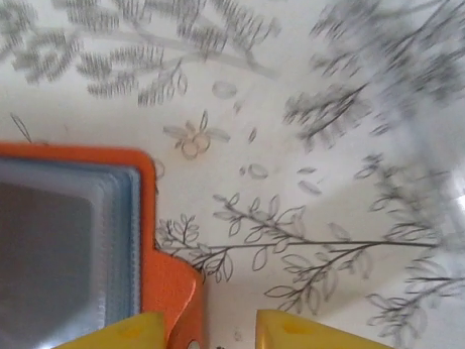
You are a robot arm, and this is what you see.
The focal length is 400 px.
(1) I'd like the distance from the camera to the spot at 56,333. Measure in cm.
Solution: 12.0 cm
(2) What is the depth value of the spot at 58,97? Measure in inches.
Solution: 4.9 in
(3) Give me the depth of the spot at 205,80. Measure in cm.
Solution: 10.8 cm
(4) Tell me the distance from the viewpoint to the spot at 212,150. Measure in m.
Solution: 0.109 m
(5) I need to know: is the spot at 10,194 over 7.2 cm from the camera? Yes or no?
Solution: yes
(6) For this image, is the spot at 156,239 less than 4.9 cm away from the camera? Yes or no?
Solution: no
